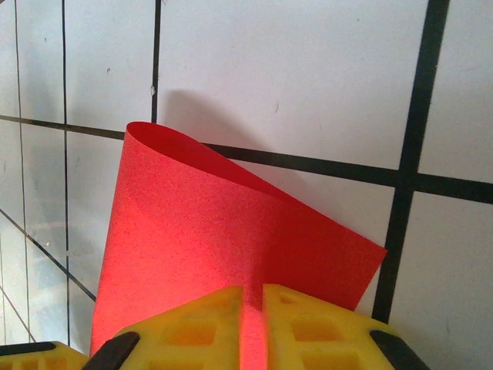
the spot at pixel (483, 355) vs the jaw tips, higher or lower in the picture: lower
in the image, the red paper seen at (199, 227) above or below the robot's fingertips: above
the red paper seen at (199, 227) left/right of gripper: left
